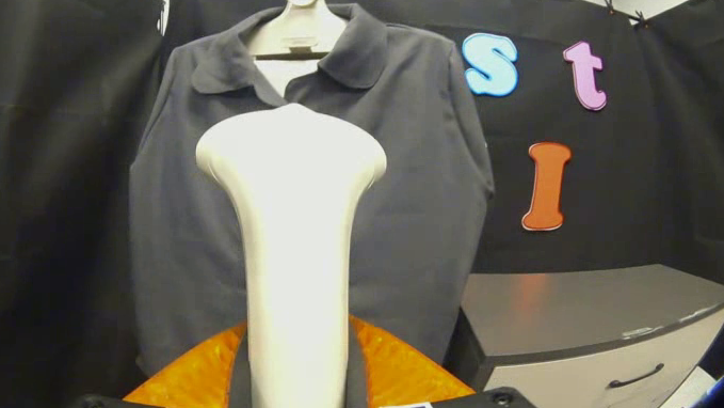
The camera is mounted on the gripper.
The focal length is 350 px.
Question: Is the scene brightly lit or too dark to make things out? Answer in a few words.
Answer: Brightly lit

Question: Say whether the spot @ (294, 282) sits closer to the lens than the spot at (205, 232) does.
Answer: yes

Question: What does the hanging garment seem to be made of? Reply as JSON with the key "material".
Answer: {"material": "fabric"}

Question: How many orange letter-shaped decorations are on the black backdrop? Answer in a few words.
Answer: Just one

